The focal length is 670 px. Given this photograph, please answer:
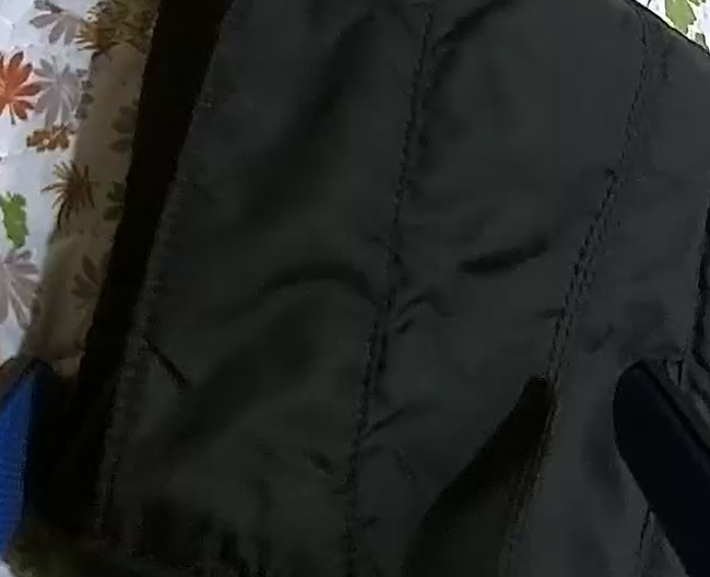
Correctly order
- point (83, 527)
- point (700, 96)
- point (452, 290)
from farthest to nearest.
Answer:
point (700, 96)
point (452, 290)
point (83, 527)

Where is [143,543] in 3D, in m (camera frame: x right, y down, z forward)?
(-0.027, 0.034, 0.081)

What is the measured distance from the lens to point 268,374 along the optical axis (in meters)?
0.090

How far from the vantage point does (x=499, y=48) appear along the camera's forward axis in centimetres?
11.6

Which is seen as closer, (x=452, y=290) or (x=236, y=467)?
(x=236, y=467)

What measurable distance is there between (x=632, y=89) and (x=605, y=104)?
13mm

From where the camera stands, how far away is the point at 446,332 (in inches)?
4.25

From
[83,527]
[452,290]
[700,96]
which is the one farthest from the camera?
[700,96]

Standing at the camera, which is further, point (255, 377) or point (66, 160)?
point (66, 160)

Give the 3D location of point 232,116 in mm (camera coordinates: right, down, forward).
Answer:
(-17, -24, 91)

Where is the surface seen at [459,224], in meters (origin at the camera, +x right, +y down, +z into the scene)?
(0.017, -0.010, 0.110)

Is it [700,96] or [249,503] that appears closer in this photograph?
[249,503]

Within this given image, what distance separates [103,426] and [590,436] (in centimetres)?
8.9

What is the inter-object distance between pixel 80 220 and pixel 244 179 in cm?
3.9

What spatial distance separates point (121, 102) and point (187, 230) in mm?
47

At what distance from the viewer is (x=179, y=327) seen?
8.6 cm

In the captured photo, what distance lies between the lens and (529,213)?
11.9 centimetres

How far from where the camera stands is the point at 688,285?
0.145 metres

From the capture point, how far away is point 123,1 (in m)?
0.122

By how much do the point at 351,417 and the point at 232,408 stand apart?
0.059 ft

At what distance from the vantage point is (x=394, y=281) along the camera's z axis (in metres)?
0.103

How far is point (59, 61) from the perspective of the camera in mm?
112
